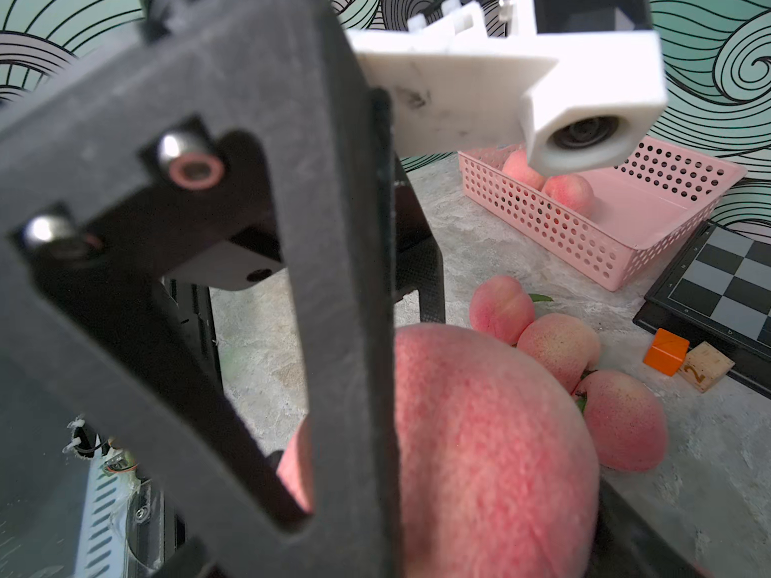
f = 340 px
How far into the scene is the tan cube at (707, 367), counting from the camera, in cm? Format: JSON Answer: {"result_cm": 32.7}
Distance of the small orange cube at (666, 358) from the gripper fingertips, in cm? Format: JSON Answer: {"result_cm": 36.0}
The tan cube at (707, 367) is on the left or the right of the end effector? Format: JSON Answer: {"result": "right"}
